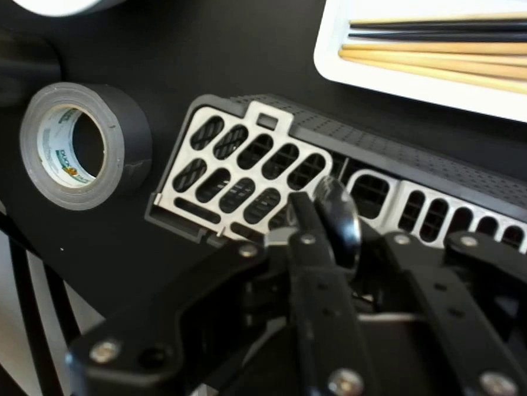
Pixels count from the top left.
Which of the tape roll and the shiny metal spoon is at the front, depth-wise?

The shiny metal spoon.

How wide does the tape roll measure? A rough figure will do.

~0.13 metres.

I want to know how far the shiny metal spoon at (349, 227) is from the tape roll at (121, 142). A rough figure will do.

~0.29 metres.

